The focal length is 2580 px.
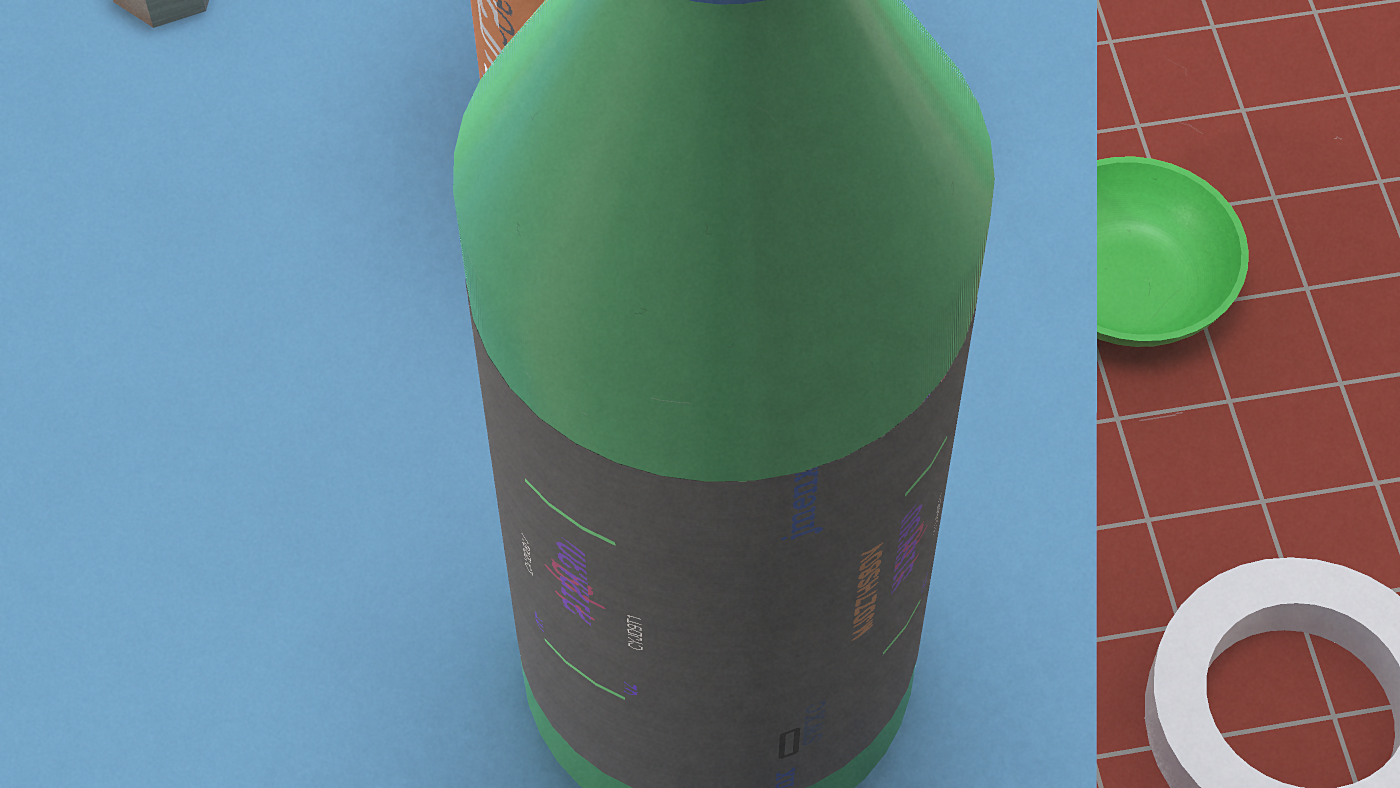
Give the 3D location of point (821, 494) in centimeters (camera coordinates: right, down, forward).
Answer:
(1.6, 1.3, 33.4)

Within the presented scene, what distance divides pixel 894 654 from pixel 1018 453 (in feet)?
0.262

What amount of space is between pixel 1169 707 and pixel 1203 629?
0.036m

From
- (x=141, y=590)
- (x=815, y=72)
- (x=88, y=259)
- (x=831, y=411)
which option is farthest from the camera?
(x=88, y=259)

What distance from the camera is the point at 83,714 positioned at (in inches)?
17.49

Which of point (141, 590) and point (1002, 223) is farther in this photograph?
point (1002, 223)

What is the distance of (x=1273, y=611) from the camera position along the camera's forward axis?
0.991m

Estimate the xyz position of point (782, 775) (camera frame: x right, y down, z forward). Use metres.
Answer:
(0.013, 0.061, 0.413)

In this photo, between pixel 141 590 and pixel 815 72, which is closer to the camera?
pixel 815 72

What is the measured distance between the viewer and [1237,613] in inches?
38.77

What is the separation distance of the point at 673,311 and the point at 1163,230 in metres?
0.821

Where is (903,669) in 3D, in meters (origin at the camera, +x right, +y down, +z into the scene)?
(0.033, 0.044, 0.415)

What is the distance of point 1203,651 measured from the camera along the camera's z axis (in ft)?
3.204

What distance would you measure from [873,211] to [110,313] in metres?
0.227

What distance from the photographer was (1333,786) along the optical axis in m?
0.974

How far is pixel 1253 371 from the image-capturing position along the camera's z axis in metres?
1.068

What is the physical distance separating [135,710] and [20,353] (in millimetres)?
78

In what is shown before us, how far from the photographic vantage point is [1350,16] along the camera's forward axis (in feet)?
3.819

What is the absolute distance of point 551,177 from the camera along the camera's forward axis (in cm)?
30.3

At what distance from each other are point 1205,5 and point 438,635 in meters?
0.797

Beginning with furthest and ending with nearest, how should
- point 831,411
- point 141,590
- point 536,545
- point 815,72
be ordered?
1. point 141,590
2. point 536,545
3. point 831,411
4. point 815,72

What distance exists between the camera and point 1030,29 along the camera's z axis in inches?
20.51

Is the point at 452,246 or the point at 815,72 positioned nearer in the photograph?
the point at 815,72
